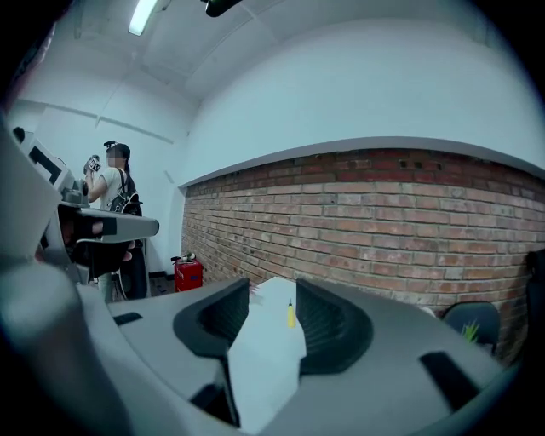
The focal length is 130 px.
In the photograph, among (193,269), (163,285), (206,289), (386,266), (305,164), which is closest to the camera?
(206,289)

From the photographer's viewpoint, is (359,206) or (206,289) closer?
(206,289)

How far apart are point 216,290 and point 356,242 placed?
58.9 centimetres

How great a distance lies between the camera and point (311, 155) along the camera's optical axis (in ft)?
2.169

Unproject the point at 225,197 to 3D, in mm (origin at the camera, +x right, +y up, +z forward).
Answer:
(-409, 161, 1072)

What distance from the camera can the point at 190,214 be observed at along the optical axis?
150.5 centimetres

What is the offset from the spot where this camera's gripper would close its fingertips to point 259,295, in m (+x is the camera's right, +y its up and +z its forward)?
(-0.047, -0.275, 0.374)

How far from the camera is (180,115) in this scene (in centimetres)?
150.3

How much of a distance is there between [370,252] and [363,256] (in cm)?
3.8

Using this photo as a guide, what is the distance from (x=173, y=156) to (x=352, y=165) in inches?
88.11

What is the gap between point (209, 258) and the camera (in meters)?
1.133

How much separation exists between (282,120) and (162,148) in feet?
6.244

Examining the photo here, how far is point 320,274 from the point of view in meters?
0.571

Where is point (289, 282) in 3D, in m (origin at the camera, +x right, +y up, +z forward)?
(0.093, -0.351, 0.640)

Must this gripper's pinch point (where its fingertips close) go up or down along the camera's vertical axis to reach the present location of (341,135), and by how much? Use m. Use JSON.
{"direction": "up", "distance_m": 0.385}

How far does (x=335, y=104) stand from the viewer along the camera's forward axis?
0.454m

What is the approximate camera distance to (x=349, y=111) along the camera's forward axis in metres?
0.417

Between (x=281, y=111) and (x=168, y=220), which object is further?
(x=168, y=220)

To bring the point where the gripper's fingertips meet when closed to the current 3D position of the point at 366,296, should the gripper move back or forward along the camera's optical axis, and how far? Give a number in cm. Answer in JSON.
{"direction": "back", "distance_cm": 4.3}

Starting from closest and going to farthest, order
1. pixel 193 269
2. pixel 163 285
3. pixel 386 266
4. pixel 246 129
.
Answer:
pixel 386 266 < pixel 246 129 < pixel 193 269 < pixel 163 285

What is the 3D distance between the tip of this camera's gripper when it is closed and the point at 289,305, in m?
0.436

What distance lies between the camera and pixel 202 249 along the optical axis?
123.5 centimetres

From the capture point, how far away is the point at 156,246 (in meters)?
1.459

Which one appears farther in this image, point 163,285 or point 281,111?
point 163,285

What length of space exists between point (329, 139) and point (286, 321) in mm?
700

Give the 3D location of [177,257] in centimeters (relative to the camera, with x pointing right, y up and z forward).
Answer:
(-106.7, -46.2, 122.3)

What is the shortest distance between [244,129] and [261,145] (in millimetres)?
275
